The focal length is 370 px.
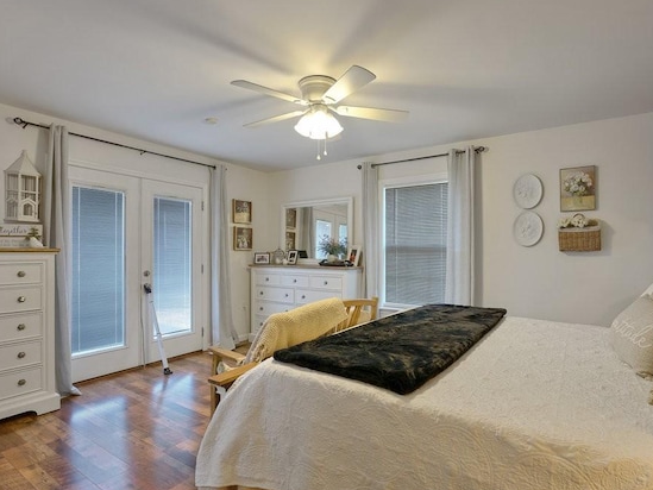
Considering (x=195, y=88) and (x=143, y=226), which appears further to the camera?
(x=143, y=226)

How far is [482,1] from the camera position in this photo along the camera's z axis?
1718mm

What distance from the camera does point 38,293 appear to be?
296 cm

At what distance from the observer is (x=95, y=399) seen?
10.5ft

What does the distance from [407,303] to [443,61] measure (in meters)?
2.78

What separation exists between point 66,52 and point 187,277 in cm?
271

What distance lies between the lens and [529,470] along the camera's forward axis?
987 mm

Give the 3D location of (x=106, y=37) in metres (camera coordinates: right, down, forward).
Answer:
(-1.21, -1.15, 2.06)

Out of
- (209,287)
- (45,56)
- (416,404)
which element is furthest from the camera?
(209,287)

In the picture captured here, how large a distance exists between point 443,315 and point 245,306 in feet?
10.8

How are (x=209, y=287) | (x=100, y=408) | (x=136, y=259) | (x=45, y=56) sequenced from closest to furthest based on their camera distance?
(x=45, y=56) < (x=100, y=408) < (x=136, y=259) < (x=209, y=287)

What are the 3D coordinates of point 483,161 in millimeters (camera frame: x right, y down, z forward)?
(1658, -883, 3807)

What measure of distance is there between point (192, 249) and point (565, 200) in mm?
4063

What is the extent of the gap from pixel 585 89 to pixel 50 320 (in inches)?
177

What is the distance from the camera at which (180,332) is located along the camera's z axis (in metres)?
4.41

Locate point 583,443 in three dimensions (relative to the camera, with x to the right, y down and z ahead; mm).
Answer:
(695, 535, 970)

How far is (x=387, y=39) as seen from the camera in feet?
6.63

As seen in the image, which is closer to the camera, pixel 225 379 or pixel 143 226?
pixel 225 379

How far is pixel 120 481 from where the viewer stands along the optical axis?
207 cm

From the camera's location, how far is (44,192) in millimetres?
3258

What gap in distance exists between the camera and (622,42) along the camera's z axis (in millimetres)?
2014

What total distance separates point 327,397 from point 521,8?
2008 millimetres
